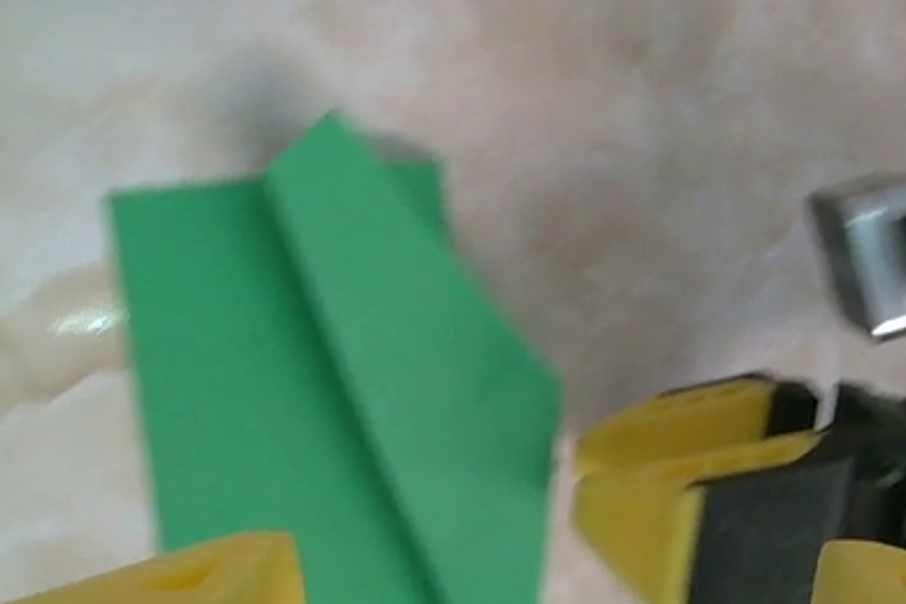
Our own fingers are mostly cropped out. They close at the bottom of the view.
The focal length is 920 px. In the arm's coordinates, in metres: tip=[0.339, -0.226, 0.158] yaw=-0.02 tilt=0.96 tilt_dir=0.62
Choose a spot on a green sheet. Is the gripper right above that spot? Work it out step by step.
Green sheet: pixel (342, 396)
Going straight down, the gripper lands at: (34, 432)
Error right in the image ≈ 0.075 m
Error up in the image ≈ 0.002 m
Image right, in the arm's axes = (cos(yaw), sin(yaw)) = (cos(-0.02), sin(-0.02)) = (1.000, -0.020)
Image up, in the arm's axes = (-sin(yaw), cos(yaw)) = (0.020, 1.000)
Move = error right * image right + error up * image up = 0.075 * (1.000, -0.020) + 0.002 * (0.020, 1.000) = (0.075, 0.001) m
Goal = tip + move = (0.339, -0.226) + (0.075, 0.001) = (0.414, -0.225) m
Length of the move = sqrt(0.075^2 + 0.001^2) = 0.075 m
Lined up (within 0.02 m)? 0.075 >= 0.02, so no
